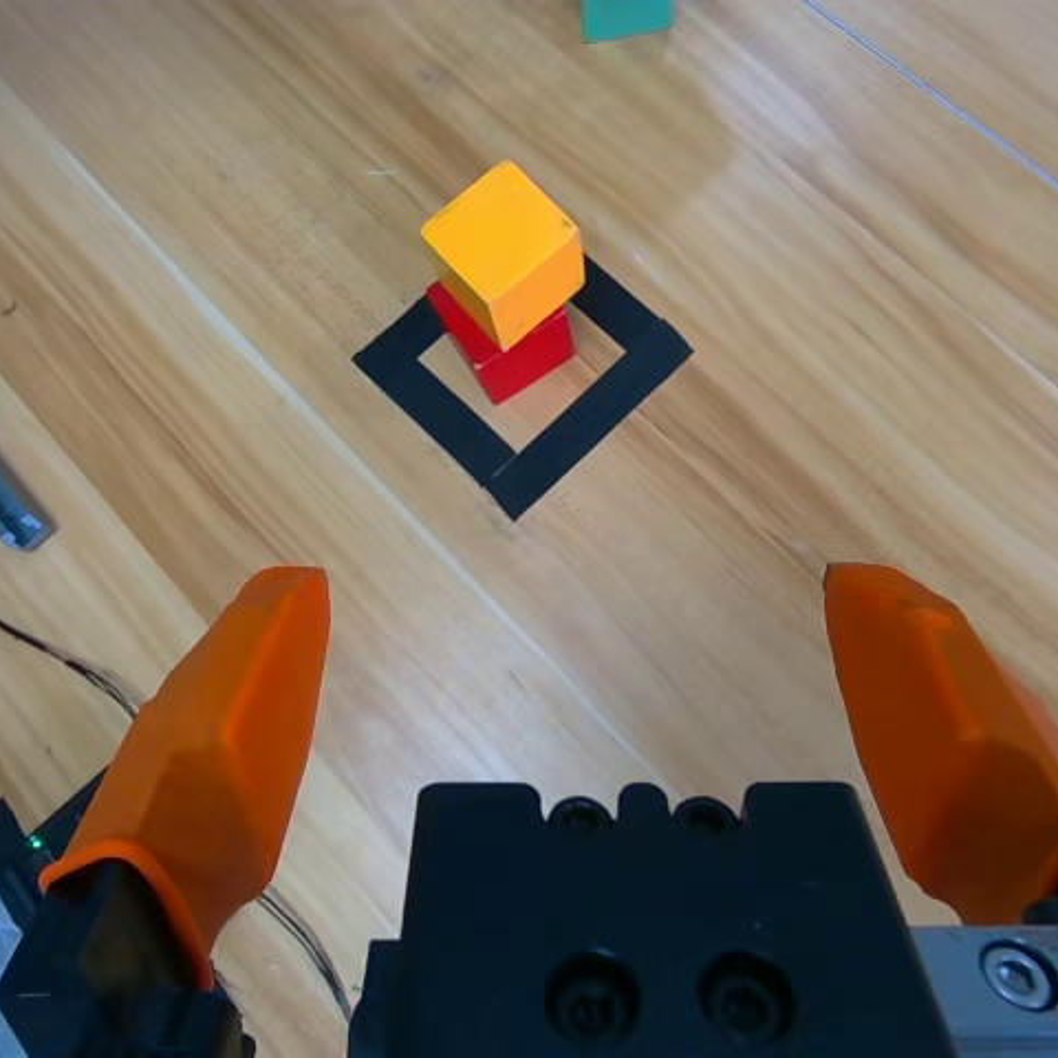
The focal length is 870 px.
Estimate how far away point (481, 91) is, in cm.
39.0
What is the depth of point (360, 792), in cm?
33.5
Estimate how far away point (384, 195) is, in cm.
38.5
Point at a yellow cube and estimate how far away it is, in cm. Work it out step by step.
Pixel: (508, 247)
Opposite edges: (461, 196), (555, 310)
Apparent span = √((555 − 461)² + (310 − 196)²) = 148 px
Physical span ≈ 4.9 cm
Distance = focal length × physical span / apparent span = 870 × 4.9 / 148 = 28.8 cm
